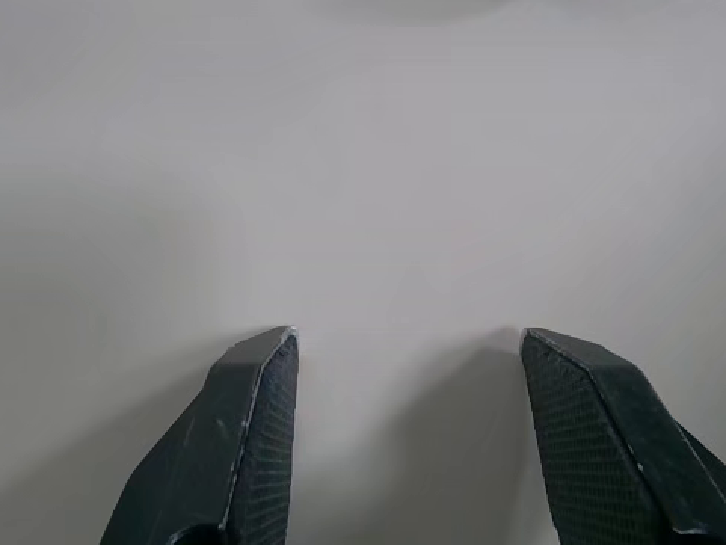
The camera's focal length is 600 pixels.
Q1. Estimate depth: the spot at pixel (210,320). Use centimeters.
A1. 10.4 centimeters.

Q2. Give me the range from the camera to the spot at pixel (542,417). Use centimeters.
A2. 9.5 centimeters.

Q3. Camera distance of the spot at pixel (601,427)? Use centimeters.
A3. 7.1 centimeters.

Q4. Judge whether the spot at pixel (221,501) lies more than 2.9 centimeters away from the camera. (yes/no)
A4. Yes.

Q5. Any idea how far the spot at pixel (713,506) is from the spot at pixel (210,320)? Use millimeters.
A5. 78 millimeters.

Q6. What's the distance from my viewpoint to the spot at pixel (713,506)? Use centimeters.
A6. 6.0 centimeters.

